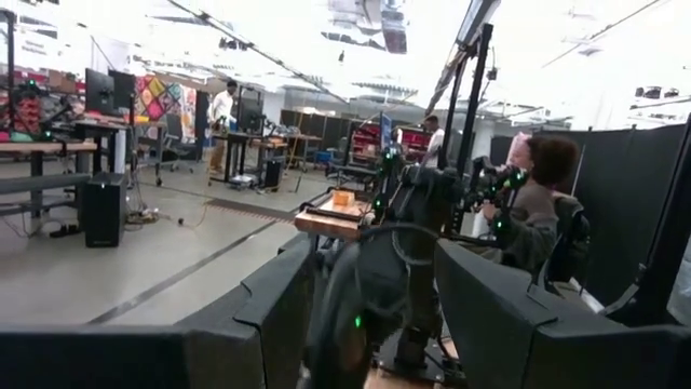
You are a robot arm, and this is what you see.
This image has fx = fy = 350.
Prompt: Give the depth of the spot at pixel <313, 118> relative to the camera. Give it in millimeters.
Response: 5810 mm

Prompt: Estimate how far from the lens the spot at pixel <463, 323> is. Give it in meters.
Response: 0.086 m

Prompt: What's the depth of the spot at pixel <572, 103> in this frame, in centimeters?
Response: 479.3 cm

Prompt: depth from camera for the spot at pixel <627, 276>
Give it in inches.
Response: 111.1 in

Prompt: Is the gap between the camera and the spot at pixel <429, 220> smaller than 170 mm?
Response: No

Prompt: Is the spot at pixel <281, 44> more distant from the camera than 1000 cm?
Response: No

